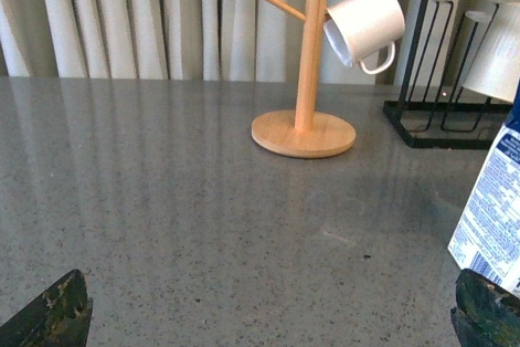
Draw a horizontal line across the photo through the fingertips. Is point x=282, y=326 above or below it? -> In the photo, point x=282, y=326 is below the fingertips.
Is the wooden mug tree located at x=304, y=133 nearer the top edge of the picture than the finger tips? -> Yes.
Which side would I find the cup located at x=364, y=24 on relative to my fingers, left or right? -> right
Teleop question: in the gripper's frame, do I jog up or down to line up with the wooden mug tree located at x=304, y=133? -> Shift down.
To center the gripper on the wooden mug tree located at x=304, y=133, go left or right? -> Confirmed: right.
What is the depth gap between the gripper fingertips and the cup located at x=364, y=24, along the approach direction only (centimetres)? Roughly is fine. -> 40 cm forward.
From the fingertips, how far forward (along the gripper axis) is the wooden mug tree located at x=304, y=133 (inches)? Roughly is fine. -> About 16 in along the axis.
